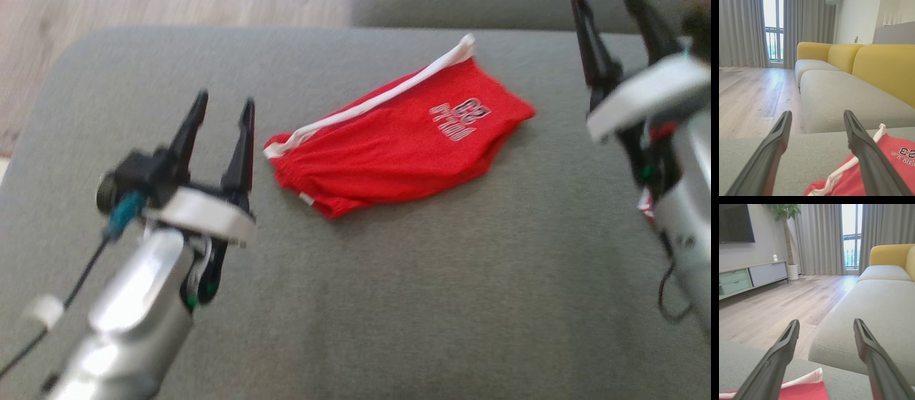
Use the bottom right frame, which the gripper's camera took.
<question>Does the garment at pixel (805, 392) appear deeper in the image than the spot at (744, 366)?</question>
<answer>no</answer>
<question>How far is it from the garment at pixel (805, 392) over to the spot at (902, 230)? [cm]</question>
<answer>roughly 345.9 centimetres</answer>
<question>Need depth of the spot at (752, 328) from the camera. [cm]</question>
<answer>Looks like 133.2 centimetres.</answer>
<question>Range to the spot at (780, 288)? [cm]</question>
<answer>Maybe 274.8 centimetres.</answer>
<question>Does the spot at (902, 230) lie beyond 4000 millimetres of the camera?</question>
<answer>no</answer>
